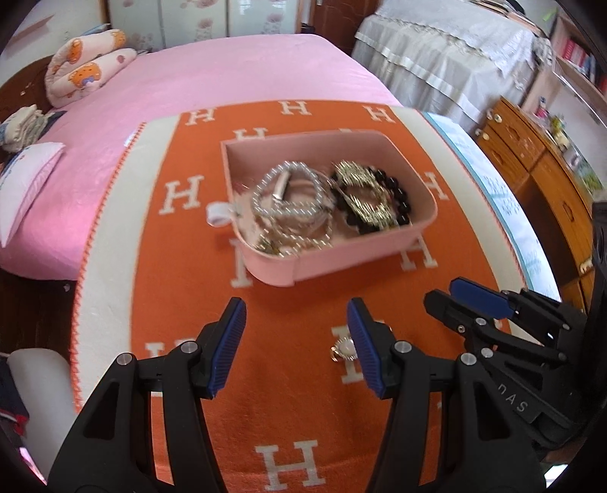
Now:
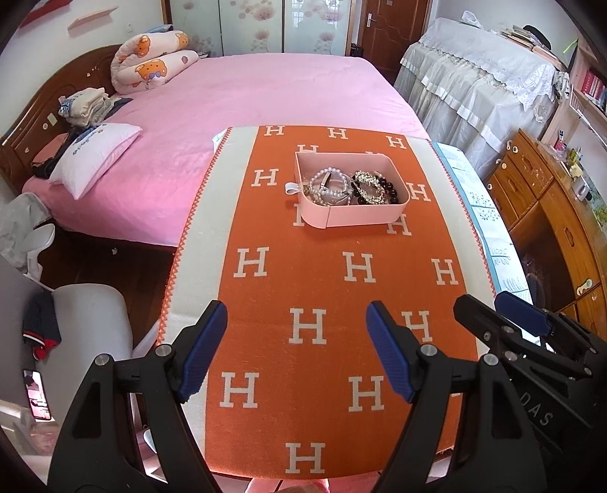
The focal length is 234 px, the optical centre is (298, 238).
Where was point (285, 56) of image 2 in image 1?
[230, 40]
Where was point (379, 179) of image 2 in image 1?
[375, 173]
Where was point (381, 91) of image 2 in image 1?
[341, 64]
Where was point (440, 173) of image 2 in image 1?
[446, 154]
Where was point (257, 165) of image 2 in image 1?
[170, 175]
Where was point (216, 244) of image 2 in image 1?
[116, 335]
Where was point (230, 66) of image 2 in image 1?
[169, 58]
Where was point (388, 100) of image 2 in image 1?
[351, 72]
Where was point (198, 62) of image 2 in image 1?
[136, 60]
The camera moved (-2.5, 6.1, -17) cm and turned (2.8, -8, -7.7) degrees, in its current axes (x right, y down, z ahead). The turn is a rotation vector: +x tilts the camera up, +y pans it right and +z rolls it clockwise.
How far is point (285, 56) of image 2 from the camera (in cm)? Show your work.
Match in image 1: (230, 40)
Lens distortion: too large to triangulate
Depth ≈ 141.1 cm
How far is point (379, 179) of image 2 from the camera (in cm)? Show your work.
Match in image 1: (375, 173)
Lens distortion: too large to triangulate
Depth ≈ 39.0 cm
